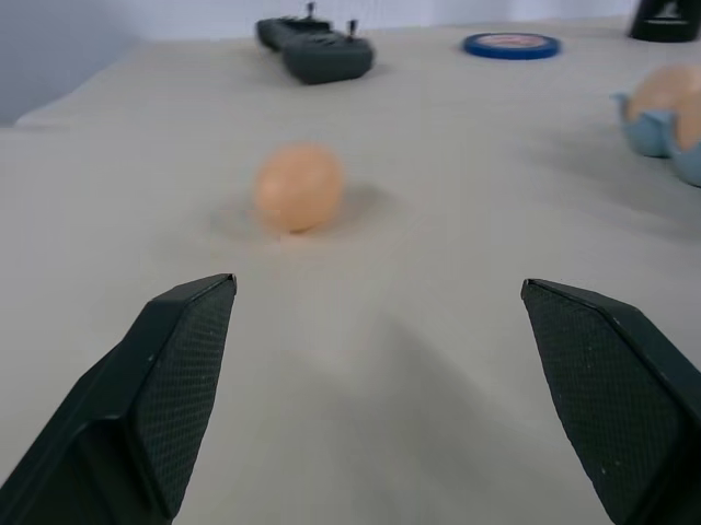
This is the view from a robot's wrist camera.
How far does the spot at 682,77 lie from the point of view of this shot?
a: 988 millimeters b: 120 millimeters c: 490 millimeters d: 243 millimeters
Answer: d
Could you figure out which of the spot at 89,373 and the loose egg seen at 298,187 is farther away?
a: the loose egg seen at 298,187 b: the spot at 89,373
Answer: a
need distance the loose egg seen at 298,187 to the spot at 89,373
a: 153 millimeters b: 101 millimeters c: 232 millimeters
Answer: a
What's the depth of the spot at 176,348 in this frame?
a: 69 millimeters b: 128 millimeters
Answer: a
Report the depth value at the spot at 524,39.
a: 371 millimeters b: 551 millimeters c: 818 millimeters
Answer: b
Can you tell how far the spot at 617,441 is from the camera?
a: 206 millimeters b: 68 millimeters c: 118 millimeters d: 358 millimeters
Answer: b
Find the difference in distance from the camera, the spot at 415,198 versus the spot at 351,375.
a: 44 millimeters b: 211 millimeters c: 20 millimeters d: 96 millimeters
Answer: d
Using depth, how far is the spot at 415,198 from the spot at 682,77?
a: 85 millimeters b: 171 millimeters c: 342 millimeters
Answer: b
